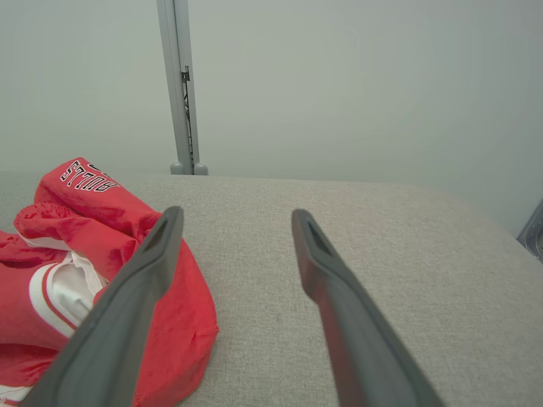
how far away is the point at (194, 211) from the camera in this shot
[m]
0.365 m.
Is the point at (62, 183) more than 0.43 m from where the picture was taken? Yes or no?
No.
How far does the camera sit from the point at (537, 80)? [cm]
64.5 cm.
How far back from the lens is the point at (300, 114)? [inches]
27.2 in.
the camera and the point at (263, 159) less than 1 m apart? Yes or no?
Yes.
